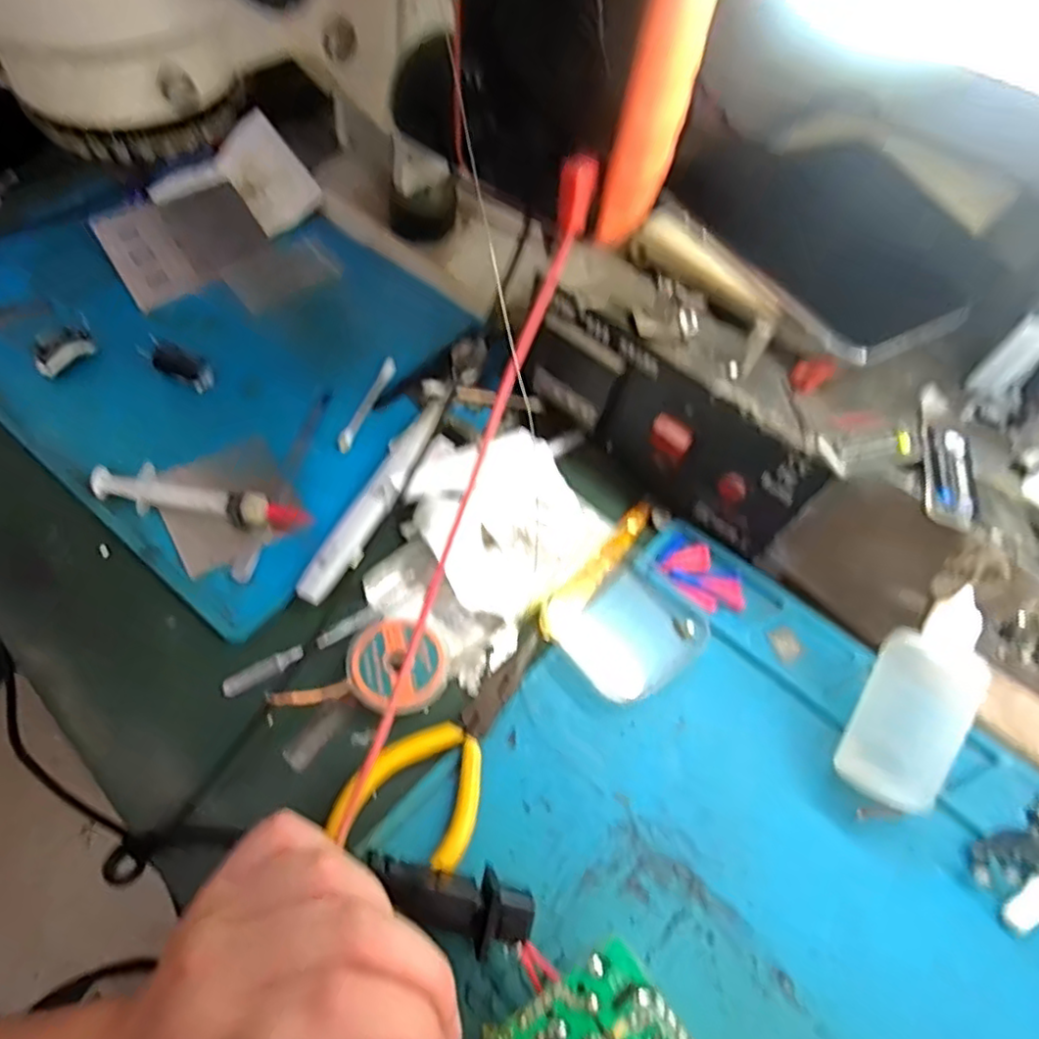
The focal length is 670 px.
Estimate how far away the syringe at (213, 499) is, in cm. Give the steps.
Edges: (89, 484), (312, 520)
Real span ≈ 11.6 cm
Span in the image = sqrt((312 - 89)^2 + (520 - 484)^2) = 226 px
Depth = focal length * real span / span in the image = 670 * 11.6 / 226 = 34.4 cm
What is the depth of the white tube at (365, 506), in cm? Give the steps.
Edges: (442, 400), (307, 602)
Real span ≈ 12.7 cm
Span in the image = sqrt((442 - 307)^2 + (602 - 400)^2) = 243 px
Depth = focal length * real span / span in the image = 670 * 12.7 / 243 = 35.0 cm
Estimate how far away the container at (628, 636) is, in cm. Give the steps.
Edges: (558, 599), (645, 698)
Real span ≈ 6.2 cm
Span in the image = sqrt((645 - 558)^2 + (698 - 599)^2) = 132 px
Depth = focal length * real span / span in the image = 670 * 6.2 / 132 = 31.5 cm
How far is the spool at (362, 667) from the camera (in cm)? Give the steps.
Edges: (270, 694), (432, 704)
Real span ≈ 7.1 cm
Span in the image = sqrt((432 - 270)^2 + (704 - 694)^2) = 162 px
Depth = focal length * real span / span in the image = 670 * 7.1 / 162 = 29.4 cm
